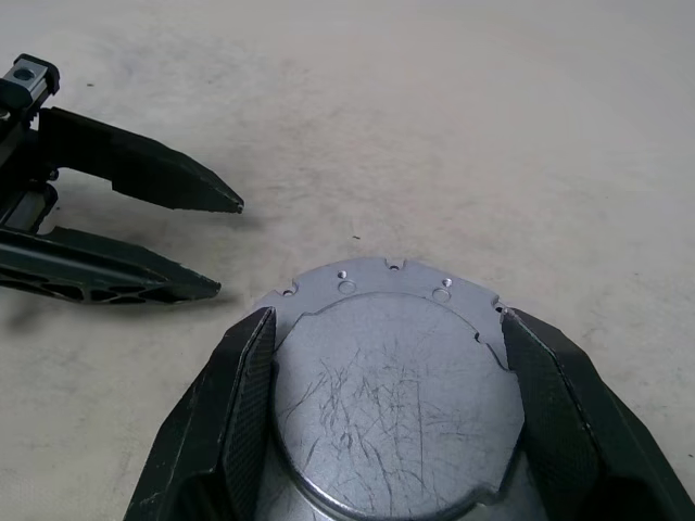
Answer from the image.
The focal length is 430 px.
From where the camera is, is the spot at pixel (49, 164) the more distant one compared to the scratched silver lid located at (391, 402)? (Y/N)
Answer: Y
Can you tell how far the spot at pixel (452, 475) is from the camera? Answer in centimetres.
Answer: approximately 8.0 cm
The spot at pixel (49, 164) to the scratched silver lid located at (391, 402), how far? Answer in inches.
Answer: approximately 5.7 in
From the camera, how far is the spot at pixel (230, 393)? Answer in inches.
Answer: approximately 2.9 in
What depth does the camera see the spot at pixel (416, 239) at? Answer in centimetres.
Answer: approximately 16.9 cm
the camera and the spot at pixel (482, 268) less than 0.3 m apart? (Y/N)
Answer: Y
